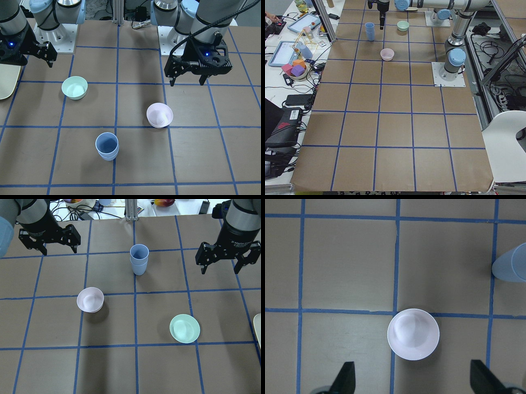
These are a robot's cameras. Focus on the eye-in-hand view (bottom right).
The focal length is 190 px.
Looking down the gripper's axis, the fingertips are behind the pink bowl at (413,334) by 0.309 metres.
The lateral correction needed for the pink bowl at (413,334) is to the right.
